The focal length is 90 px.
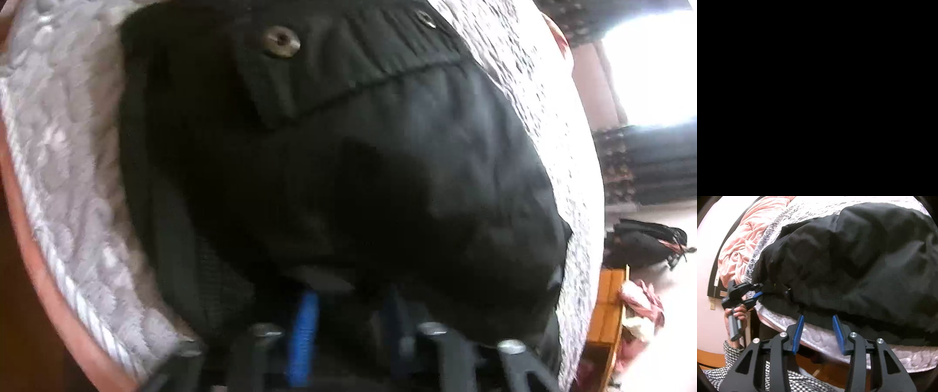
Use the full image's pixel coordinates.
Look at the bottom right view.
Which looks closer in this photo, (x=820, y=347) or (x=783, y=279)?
(x=820, y=347)

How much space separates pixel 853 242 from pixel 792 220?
0.397 m

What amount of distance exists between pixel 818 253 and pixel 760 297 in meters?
0.311

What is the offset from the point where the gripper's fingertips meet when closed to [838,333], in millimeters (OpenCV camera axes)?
(19, 1, -43)

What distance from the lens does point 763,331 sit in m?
0.313

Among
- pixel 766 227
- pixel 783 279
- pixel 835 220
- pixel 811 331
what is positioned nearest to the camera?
pixel 835 220

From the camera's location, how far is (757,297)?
0.300 metres

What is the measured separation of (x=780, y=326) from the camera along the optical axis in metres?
0.234

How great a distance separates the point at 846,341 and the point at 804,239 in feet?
0.518

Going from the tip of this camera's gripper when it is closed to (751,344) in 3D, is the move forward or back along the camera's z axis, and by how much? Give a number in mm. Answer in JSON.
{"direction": "back", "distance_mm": 73}

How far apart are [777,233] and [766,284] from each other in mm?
343

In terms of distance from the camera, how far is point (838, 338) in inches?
3.32

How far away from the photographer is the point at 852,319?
0.130 metres

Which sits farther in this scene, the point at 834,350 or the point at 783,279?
the point at 783,279

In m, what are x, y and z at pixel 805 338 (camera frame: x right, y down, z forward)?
(-0.027, 0.087, 0.170)

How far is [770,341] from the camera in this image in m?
0.070

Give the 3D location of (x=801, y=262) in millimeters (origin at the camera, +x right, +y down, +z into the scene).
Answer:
(-32, -59, 156)

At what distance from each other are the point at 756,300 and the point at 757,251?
41.6 centimetres

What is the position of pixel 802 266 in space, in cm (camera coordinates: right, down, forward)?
(-2.8, -5.0, 15.5)

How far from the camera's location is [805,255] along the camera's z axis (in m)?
0.146

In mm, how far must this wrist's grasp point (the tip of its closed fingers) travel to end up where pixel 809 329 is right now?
54

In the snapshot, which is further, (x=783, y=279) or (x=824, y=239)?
(x=783, y=279)

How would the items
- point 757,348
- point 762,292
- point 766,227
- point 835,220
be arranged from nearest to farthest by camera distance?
point 757,348
point 835,220
point 762,292
point 766,227

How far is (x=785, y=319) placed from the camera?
22.7cm

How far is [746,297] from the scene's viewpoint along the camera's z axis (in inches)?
18.25

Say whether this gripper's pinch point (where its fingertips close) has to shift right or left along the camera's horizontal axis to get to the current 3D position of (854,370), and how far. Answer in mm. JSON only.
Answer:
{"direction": "right", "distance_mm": 21}

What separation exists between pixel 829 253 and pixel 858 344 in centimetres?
12.0
